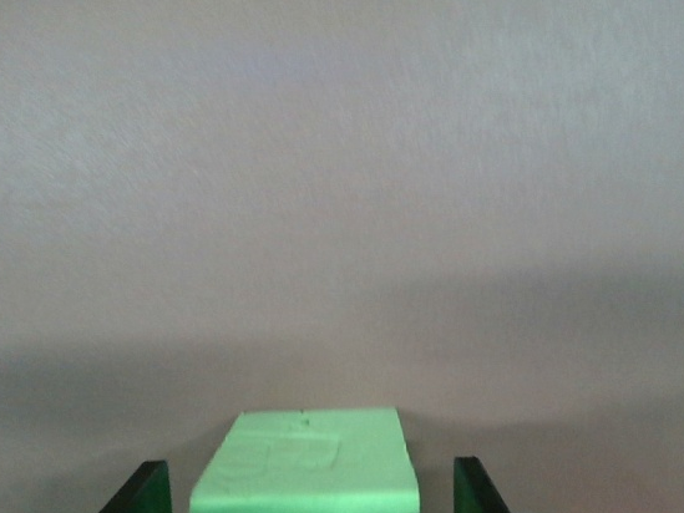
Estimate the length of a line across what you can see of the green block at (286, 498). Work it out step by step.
Actual span: about 5.7 cm
Edges: (191, 498), (418, 498)
Apparent span = 418 - 191 = 227 px
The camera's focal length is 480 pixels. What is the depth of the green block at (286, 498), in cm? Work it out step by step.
Depth = focal length * actual span / apparent span = 480 * 5.7 / 227 = 12.1 cm
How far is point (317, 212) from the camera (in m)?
0.175
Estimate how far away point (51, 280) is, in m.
0.179
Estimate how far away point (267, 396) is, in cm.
18.2
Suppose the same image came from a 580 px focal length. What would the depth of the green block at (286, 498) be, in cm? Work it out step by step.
Depth = focal length * actual span / apparent span = 580 * 5.7 / 227 = 14.6 cm
